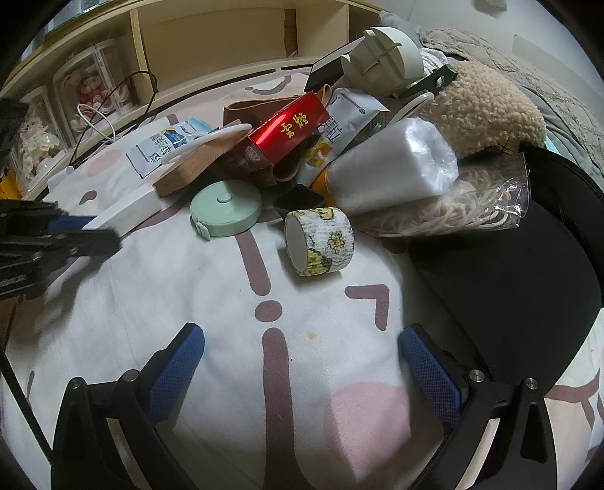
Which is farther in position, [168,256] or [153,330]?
[168,256]

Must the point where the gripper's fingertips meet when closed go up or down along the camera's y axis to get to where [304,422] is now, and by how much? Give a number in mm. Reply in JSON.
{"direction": "down", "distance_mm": 26}

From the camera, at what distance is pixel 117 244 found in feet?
0.416

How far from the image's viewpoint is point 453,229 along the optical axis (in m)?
0.092

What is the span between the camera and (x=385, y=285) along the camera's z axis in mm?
113

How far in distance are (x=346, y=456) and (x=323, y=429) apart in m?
0.015

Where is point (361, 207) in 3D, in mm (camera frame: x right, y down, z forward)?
(32, -30, 127)

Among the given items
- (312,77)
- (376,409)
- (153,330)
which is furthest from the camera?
(312,77)

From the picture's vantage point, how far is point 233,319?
104 millimetres

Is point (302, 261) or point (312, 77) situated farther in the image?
point (312, 77)

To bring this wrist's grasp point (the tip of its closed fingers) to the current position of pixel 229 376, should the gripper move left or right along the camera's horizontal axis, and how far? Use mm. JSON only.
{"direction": "left", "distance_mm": 33}

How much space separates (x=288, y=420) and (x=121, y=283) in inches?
4.83

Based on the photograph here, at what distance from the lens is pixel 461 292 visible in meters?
0.086

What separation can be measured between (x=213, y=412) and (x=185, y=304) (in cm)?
5.7

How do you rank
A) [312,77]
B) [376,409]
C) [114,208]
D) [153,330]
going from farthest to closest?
[312,77], [114,208], [153,330], [376,409]

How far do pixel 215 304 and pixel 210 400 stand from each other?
0.048m

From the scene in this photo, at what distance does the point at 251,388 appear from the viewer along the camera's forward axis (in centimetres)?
8.3

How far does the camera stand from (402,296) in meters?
0.108

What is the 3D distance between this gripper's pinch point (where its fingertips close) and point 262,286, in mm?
34

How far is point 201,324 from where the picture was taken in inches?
3.98

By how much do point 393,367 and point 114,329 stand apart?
0.143m

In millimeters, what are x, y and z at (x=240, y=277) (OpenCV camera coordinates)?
(-34, 10, 120)

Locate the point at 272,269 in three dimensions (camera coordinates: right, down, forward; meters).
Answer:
(-0.017, 0.005, 0.124)

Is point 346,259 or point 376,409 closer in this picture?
point 376,409

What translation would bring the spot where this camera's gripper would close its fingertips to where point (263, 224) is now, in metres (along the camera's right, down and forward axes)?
(-0.027, -0.059, 0.015)

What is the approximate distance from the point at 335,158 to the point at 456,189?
2.88 inches

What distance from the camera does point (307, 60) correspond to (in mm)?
515
